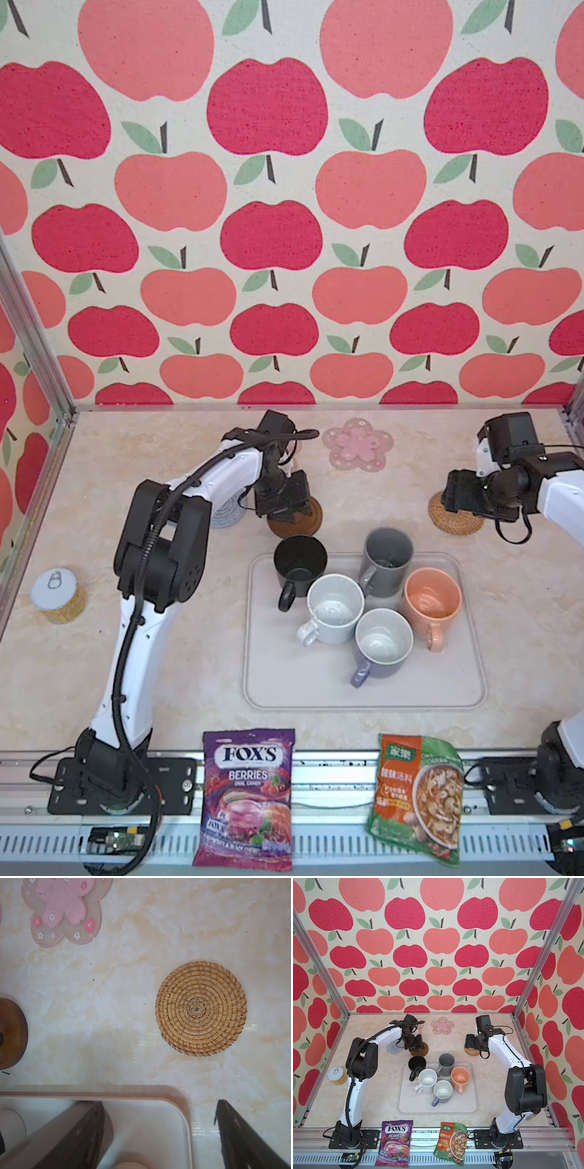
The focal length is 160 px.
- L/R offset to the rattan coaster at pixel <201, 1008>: 5 cm right
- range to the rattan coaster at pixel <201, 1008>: 20 cm
